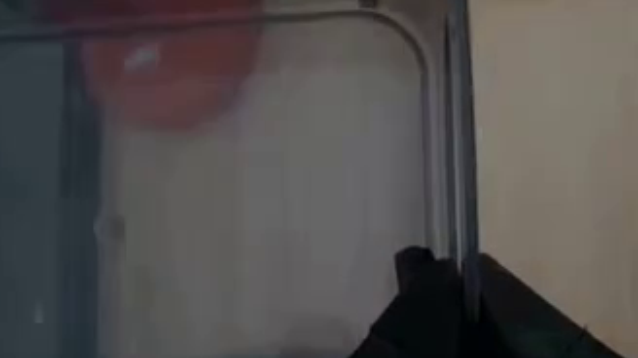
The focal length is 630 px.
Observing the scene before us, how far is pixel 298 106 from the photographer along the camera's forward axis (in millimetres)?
211

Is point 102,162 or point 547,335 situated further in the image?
point 102,162

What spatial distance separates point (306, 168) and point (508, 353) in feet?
0.465

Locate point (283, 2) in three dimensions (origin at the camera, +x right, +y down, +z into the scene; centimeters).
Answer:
(-1.1, -5.9, 21.3)

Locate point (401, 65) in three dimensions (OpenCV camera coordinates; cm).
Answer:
(2.7, -3.7, 20.3)

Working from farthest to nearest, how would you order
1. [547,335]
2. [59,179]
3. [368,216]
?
[59,179] > [368,216] > [547,335]

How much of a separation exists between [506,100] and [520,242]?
0.252 feet

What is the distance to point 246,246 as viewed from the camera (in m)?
0.211

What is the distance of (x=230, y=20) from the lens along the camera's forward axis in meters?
0.220

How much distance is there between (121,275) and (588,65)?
239 mm

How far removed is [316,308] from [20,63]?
0.137m

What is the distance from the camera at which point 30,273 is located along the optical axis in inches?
9.02

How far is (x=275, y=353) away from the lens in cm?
20.3

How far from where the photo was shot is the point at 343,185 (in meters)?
0.204

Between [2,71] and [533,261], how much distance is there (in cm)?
25.1

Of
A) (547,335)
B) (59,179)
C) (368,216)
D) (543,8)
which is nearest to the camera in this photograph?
(547,335)

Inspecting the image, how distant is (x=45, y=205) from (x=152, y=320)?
0.056 meters

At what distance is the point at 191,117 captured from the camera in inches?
8.70

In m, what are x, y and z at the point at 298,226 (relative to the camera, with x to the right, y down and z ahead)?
(-0.006, 0.015, 0.207)

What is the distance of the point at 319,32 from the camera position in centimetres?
21.2

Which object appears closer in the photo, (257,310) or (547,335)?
(547,335)

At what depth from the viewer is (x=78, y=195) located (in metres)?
0.228

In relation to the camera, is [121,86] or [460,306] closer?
[460,306]
